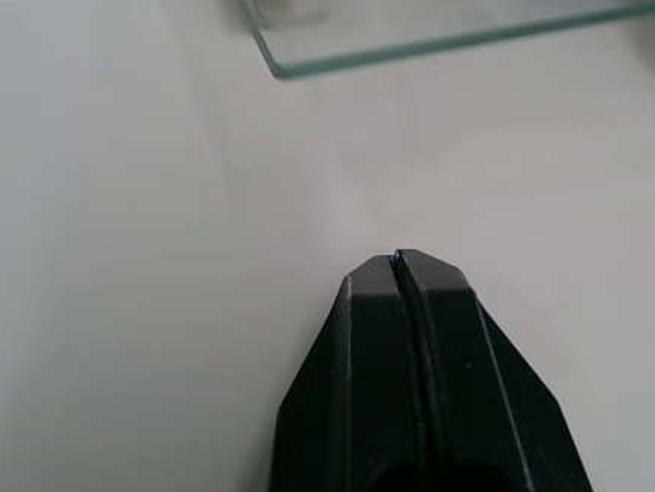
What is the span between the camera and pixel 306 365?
0.077 m

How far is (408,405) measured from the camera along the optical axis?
0.062 meters

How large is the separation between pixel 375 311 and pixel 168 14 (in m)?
0.111

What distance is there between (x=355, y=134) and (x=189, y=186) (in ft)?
0.115

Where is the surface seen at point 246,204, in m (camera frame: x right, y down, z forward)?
(-0.015, -0.008, 0.112)

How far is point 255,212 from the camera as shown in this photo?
4.39 inches

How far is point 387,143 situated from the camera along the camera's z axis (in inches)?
4.77

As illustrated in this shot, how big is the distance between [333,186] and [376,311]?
47 millimetres

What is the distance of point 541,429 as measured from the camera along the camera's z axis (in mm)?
63

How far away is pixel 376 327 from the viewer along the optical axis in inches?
2.74

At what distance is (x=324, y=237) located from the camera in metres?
0.108

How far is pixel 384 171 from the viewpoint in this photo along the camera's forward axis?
0.383 feet

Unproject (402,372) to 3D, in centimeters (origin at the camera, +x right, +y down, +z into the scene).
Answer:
(0.8, 1.4, 6.5)

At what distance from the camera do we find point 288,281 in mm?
103

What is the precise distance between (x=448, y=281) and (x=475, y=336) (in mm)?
12

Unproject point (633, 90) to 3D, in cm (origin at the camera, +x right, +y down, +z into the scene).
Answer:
(7.5, -3.8, 13.8)
